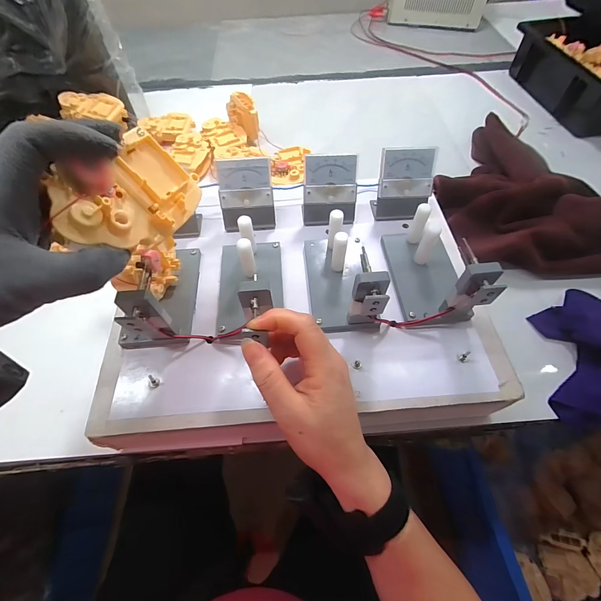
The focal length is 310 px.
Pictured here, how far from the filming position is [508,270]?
1.504 ft

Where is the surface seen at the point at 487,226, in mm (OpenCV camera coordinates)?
(280, -112, 468)

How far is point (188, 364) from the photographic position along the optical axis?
0.311 m

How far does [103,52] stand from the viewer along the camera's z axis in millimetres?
526

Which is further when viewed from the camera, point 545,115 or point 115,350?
point 545,115

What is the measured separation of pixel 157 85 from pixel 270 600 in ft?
3.178

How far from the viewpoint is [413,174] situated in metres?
0.374

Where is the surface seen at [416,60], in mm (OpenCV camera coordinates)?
(301, -621, 808)

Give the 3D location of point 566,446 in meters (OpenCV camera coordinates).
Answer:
(0.676, 0.372, 0.793)

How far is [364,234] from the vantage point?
0.395 m

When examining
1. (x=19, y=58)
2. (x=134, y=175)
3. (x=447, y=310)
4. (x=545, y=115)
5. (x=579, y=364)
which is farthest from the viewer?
(x=545, y=115)

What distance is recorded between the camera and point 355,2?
1.731 meters

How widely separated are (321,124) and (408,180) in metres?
0.371

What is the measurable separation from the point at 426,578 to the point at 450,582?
0.089ft

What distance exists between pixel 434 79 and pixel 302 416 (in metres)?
0.837

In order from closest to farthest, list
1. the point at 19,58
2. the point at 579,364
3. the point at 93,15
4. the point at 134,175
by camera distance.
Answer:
the point at 134,175, the point at 579,364, the point at 93,15, the point at 19,58

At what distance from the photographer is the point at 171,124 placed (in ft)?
1.966

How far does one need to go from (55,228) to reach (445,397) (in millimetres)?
323

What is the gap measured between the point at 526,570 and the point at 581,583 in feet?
0.323

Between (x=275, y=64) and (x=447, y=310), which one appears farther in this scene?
(x=275, y=64)

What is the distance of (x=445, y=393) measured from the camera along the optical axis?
288 mm

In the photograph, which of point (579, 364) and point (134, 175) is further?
point (579, 364)

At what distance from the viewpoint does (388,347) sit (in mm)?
315
